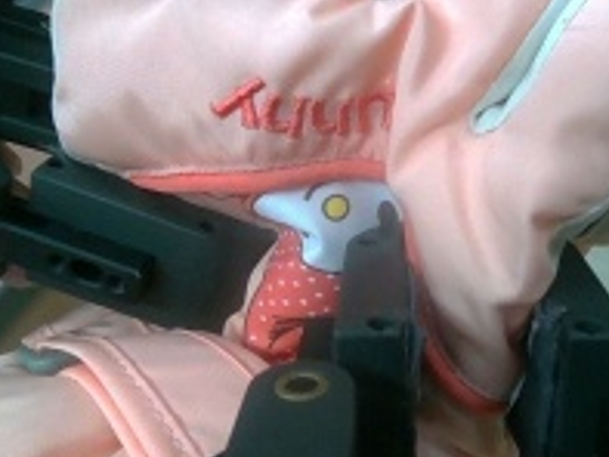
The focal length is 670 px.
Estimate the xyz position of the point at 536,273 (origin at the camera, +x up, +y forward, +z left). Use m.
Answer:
(-0.006, 0.082, -0.029)

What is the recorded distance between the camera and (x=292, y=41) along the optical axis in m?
0.09

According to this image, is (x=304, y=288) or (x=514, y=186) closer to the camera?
(x=514, y=186)

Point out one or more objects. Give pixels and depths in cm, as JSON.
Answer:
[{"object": "glove", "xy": [353, 23], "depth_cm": 8.7}]

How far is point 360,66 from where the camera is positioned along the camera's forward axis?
9.0 centimetres

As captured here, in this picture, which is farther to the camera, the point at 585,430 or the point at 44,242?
the point at 44,242

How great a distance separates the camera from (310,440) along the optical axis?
0.06 metres

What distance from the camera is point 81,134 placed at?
10.4 centimetres

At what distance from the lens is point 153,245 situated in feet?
0.33

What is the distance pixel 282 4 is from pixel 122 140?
0.03 meters

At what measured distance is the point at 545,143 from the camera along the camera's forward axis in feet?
0.25

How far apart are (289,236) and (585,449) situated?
52 mm

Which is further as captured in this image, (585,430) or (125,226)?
(125,226)

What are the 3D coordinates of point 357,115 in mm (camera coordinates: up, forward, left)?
(16, 94, -8)

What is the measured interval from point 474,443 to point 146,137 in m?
0.06

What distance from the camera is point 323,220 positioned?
0.327 ft

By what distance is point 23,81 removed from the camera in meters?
0.15

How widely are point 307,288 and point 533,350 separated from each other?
0.03m
